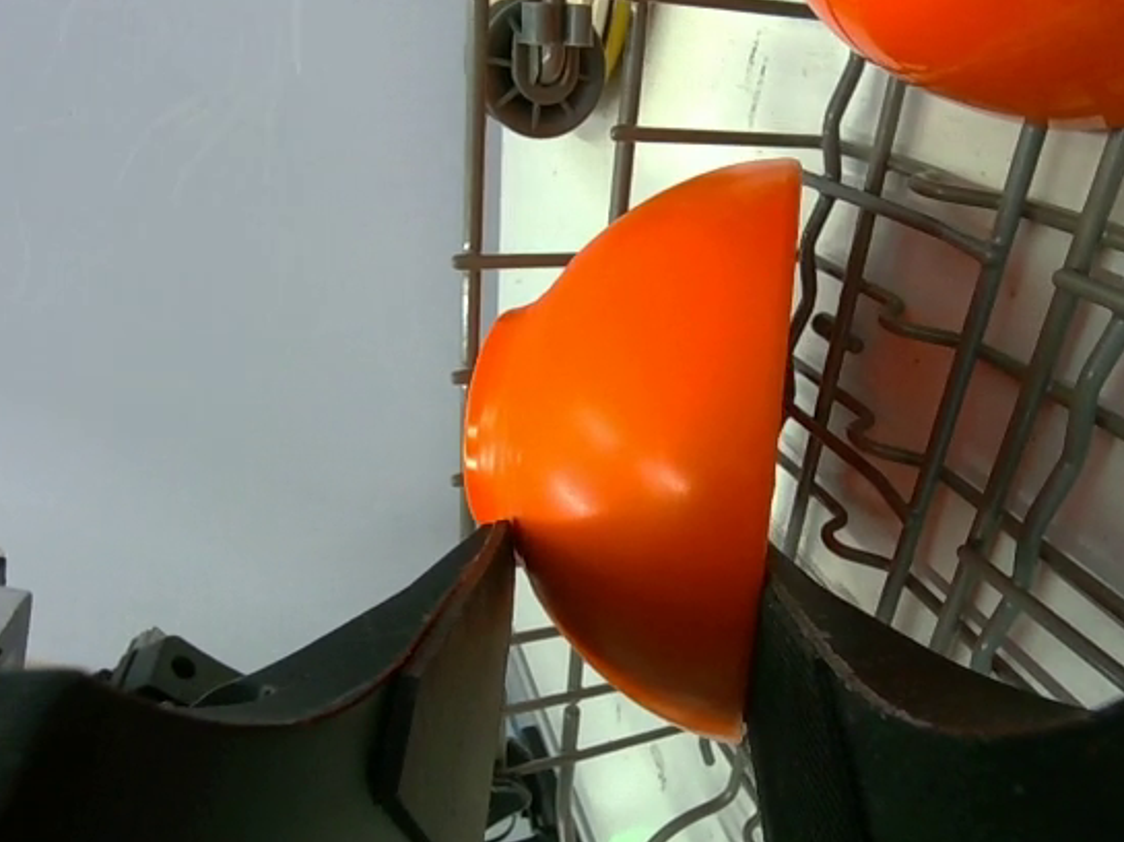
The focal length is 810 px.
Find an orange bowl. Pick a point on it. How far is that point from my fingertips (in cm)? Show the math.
Where the fingertips would meet: at (617, 515), depth ≈ 14.9 cm
Orange bowl: at (623, 403), depth ≈ 11.5 cm
Forward = object depth - fingertip depth = 11.5 - 14.9 = -3.4 cm
Right of the fingertips ≈ 0.1 cm
Down from the fingertips ≈ -2.0 cm
Total distance = √(forward² + right² + down²) = √((-3.4)² + 0.1² + (-2.0)²) = 3.9 cm
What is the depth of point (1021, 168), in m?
0.146
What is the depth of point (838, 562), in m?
0.219
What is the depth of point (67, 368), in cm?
52.3
